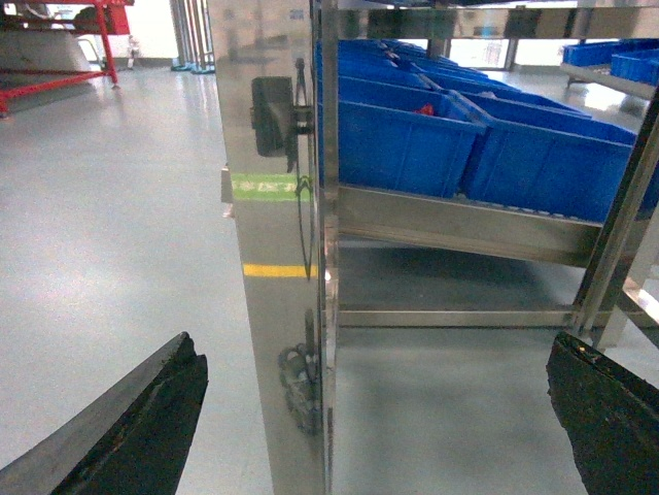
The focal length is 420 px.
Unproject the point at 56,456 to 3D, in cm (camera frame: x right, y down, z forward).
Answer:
(-4.3, 3.1, 6.3)

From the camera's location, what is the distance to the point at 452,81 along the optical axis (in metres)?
1.416

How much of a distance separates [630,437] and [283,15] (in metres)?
0.163

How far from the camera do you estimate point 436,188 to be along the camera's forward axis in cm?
87.0

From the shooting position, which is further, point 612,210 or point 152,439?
point 612,210

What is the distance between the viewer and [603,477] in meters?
0.082

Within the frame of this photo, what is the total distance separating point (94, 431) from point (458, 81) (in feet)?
5.102

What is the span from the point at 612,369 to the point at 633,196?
32.70 inches

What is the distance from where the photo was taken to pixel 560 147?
81.9 centimetres

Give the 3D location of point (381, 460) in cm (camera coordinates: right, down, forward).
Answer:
(7.1, 33.5, 68.2)

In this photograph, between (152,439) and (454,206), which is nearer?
(152,439)

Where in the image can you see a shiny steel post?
[279,259]

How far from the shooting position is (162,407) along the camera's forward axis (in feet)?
0.262

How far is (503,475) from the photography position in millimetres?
666

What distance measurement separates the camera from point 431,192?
87.7 cm

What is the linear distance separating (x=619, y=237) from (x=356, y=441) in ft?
2.031

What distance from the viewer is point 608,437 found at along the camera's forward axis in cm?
8.1

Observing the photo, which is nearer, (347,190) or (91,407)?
(91,407)
